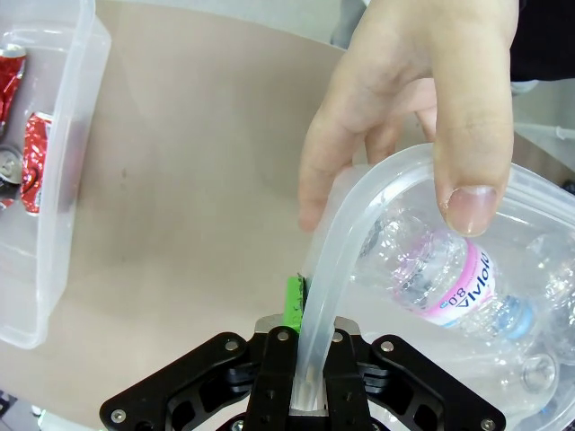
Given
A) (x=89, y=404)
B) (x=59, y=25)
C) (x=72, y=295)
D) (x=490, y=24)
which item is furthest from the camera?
(x=89, y=404)

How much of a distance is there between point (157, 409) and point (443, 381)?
84mm

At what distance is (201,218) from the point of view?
0.315 metres

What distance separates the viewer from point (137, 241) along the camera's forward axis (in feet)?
1.030

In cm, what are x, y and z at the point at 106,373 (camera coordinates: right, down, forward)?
(-24.3, 20.5, 35.7)

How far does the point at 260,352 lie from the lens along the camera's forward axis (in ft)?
0.339

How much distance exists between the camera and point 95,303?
32.8 centimetres

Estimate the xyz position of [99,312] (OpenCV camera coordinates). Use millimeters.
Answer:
(-223, 109, 332)

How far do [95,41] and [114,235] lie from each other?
0.198 metres

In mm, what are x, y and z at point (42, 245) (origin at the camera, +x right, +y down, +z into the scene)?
(-198, 21, 211)

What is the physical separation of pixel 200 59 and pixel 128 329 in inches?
12.17

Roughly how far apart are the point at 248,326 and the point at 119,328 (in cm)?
15.7

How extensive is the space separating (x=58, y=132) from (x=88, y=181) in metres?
0.113

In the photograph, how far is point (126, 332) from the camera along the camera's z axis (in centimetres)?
34.2

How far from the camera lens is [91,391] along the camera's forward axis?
0.365 meters

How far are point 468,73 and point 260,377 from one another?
0.114 metres

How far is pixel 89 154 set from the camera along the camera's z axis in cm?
28.4

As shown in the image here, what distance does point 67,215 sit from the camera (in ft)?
0.940

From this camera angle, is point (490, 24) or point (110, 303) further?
point (110, 303)

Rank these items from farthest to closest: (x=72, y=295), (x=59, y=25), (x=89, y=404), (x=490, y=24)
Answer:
(x=89, y=404), (x=72, y=295), (x=59, y=25), (x=490, y=24)

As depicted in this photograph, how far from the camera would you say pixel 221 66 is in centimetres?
27.7

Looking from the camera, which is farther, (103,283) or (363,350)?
(103,283)

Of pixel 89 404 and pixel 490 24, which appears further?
pixel 89 404
